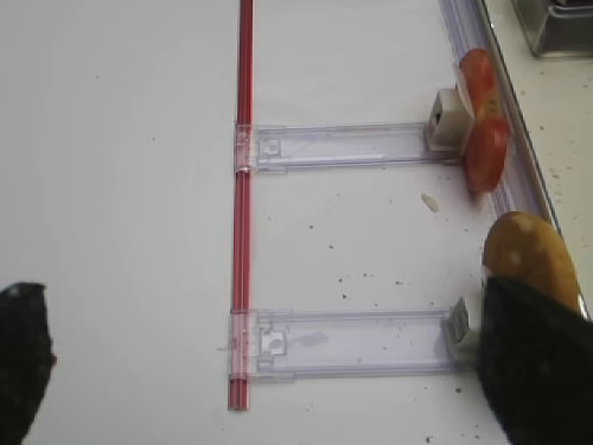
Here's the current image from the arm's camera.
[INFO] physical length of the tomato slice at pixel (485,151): 4.6 cm
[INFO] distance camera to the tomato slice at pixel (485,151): 34.4 cm
